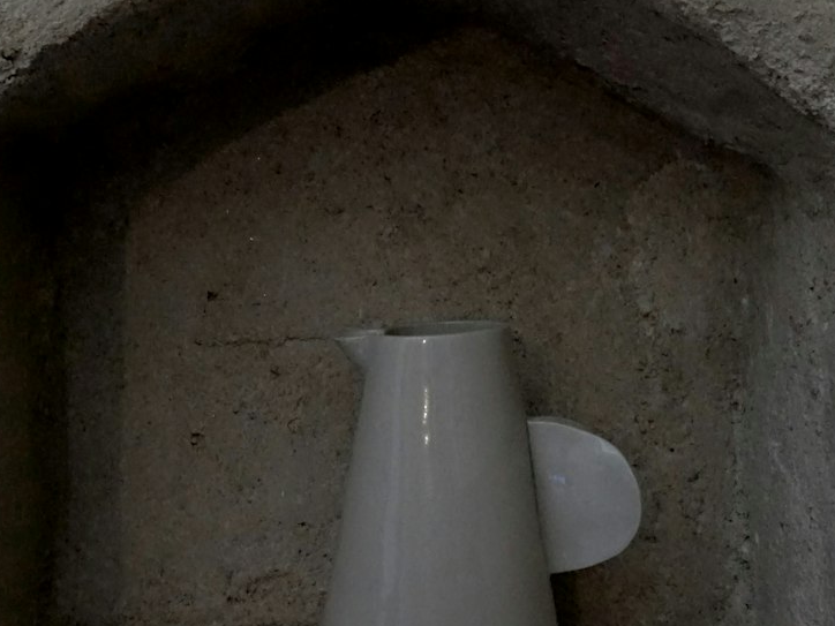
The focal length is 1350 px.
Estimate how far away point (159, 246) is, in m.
0.838
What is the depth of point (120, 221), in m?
0.836
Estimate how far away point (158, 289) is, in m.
0.837
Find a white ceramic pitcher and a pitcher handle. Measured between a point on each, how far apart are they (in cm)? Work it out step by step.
White ceramic pitcher: at (458, 538), depth ≈ 70.5 cm
Pitcher handle: at (580, 493), depth ≈ 74.8 cm
Difference in the image plane ≈ 7.2 cm
Depth difference = 74.8 − 70.5 = 4.3 cm
Distance = √(difference in the image plane² + depth difference²) = √(7.2² + 4.3²) = 8.4 cm
